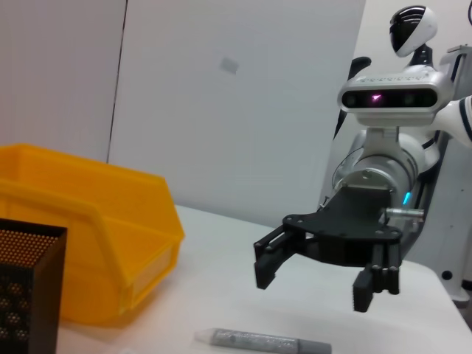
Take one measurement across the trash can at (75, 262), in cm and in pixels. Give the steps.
Physical span ~ 17.5 cm
Opposite edges: (62, 319), (99, 162)
Span in the image = sqrt((99 - 62)**2 + (319 - 162)**2) = 161 px
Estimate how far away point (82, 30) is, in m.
0.674
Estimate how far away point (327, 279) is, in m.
0.618
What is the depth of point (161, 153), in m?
0.827
